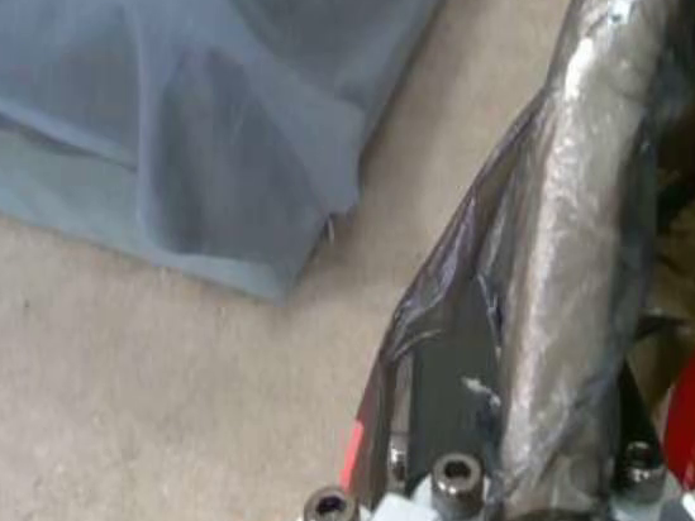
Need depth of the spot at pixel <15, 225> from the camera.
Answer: Around 81.5 centimetres.
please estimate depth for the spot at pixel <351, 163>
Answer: Its depth is about 47.7 centimetres.
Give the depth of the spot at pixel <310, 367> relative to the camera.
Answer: It's about 59.2 centimetres away.
